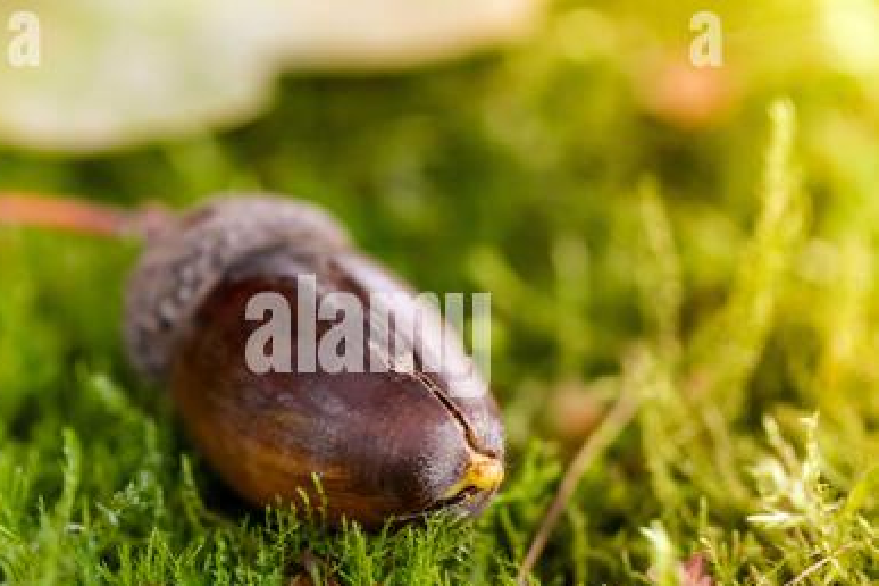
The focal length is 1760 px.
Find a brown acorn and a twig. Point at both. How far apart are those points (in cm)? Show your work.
Brown acorn: at (303, 409), depth ≈ 10.7 cm
Twig: at (578, 473), depth ≈ 12.0 cm
Difference across the image ≈ 1.9 cm
Depth difference = 12.0 − 10.7 = 1.3 cm
Straight-line distance = √(difference across the image² + depth difference²) = √(1.9² + 1.3²) = 2.3 cm
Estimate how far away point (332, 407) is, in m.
0.11
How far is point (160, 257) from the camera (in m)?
0.12
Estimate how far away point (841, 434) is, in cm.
12.0
